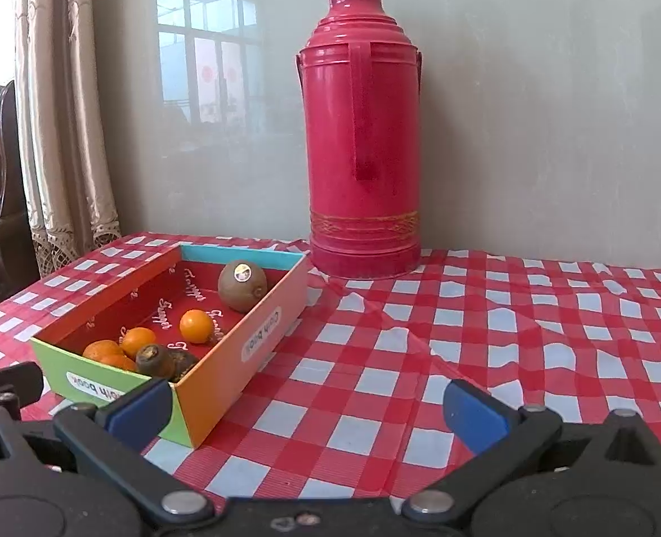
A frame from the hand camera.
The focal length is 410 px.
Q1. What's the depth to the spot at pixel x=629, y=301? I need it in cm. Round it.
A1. 42cm.

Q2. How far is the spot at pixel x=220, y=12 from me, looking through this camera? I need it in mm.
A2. 623mm.

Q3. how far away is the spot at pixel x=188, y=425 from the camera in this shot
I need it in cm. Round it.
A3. 26cm.

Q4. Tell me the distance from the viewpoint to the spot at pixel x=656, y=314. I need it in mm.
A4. 399mm.

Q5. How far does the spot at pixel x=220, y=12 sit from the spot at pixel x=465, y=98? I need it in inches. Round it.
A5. 17in.

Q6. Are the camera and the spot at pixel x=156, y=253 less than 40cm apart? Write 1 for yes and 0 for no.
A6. 0

